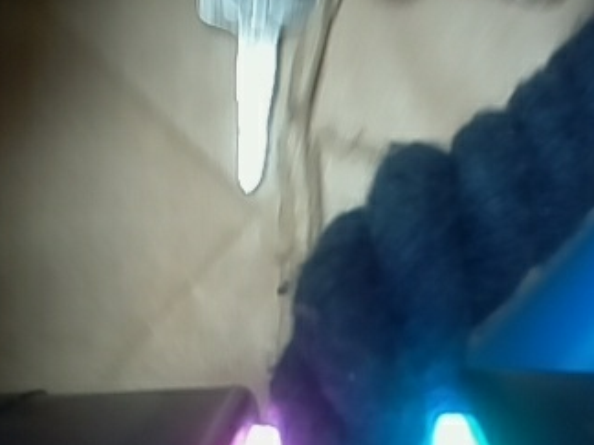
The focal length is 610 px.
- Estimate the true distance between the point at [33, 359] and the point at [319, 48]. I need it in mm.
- Around 88 millimetres
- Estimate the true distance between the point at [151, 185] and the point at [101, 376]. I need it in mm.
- Around 40 millimetres
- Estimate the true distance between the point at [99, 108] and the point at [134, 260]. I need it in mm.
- Around 33 millimetres
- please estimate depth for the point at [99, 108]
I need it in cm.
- Around 12.9 centimetres
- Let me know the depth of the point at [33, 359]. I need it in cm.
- Around 12.8 centimetres
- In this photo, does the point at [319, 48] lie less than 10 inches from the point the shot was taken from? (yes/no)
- Yes
